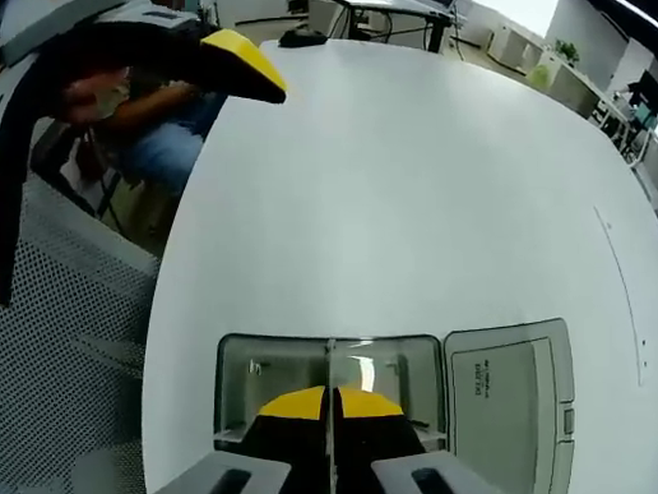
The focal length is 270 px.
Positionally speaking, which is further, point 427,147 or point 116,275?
point 427,147

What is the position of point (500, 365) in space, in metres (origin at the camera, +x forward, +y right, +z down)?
(0.134, 0.110, 0.072)

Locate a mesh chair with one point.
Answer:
(45, 340)

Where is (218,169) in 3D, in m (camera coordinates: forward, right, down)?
(0.247, -0.109, -0.080)

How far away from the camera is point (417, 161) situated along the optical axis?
266 mm

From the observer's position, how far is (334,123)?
0.291 metres

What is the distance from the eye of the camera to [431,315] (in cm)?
18.3

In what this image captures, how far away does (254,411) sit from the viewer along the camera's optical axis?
0.141 metres

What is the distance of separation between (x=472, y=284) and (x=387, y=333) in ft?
0.283

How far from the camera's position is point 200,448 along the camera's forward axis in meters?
0.126

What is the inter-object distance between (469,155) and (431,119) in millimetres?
75

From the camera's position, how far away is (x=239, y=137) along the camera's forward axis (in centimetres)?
27.4

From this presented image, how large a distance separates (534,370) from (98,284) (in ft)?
1.050

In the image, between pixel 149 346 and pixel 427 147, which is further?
pixel 427 147

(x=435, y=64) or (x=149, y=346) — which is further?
(x=435, y=64)

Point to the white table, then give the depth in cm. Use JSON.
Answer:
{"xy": [427, 174], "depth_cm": 25.7}

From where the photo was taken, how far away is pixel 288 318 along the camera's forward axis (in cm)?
17.7

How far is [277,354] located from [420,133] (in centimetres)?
28.4

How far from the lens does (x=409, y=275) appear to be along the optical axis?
7.81 inches
